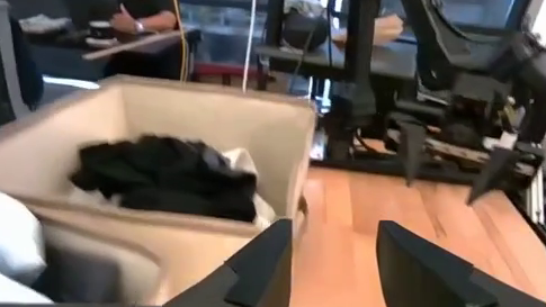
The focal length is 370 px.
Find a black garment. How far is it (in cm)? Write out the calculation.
Pixel: (169, 175)
Endpoints: (81, 165), (256, 184)
Size in pixels = sqrt((256 - 81)^2 + (184 - 165)^2) = 176 px
True size: about 18.0 cm
Distance = focal length * true size / size in pixels = 370 * 18.0 / 176 = 37.8 cm
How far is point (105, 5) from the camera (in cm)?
220.7
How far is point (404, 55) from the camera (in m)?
1.134
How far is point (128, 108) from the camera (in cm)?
52.2
